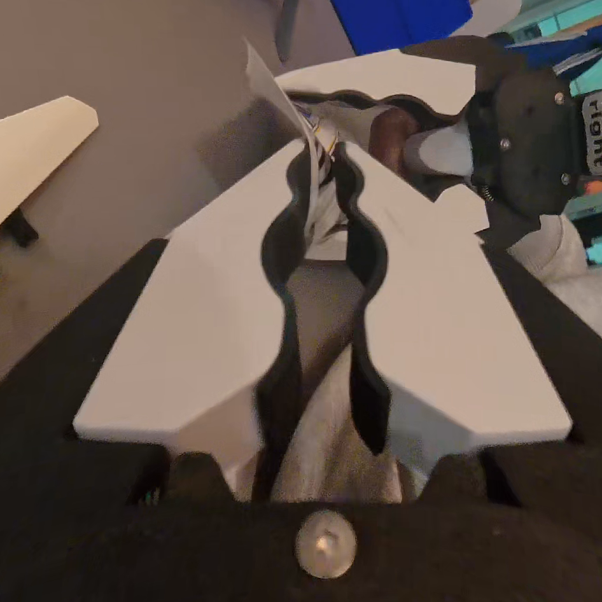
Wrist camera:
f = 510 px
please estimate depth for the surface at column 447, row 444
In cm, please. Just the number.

7.0

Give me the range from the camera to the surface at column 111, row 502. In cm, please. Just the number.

6.4

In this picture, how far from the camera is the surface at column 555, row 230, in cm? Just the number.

32.5

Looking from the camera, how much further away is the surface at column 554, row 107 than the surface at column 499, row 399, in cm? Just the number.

15.9

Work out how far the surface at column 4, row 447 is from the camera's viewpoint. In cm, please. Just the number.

7.0

